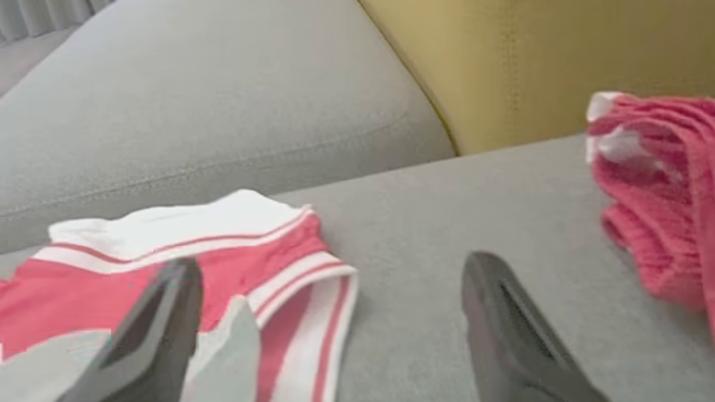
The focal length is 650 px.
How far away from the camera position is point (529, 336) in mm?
91

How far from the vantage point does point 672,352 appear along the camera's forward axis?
0.217 m

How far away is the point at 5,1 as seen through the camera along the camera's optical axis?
3507mm

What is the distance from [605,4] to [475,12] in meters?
0.095

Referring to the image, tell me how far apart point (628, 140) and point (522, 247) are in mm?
60

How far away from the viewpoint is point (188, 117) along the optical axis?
613 millimetres

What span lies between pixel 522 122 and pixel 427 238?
259 millimetres

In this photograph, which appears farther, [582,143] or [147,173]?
[147,173]

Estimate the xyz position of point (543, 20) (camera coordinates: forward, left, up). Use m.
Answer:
(0.485, -0.134, 0.131)

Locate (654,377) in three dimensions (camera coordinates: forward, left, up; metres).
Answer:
(0.209, -0.094, -0.056)

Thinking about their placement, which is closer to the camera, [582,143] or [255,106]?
[582,143]

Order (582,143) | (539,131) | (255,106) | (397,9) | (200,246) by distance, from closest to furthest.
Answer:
(200,246) < (582,143) < (539,131) < (255,106) < (397,9)

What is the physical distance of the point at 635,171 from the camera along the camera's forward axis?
0.277 meters

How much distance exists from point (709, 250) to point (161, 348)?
177mm

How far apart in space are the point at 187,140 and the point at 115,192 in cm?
7.8

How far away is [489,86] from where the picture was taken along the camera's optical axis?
539mm

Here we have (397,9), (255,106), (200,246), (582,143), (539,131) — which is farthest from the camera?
(397,9)

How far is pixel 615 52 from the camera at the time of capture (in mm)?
489

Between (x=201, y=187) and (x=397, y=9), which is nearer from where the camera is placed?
(x=201, y=187)

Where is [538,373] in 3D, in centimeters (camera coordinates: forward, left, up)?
(8.3, -2.3, -2.2)

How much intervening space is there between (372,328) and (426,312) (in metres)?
0.022

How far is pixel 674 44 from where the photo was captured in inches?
19.24

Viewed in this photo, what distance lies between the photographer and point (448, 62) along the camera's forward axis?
1.968 feet
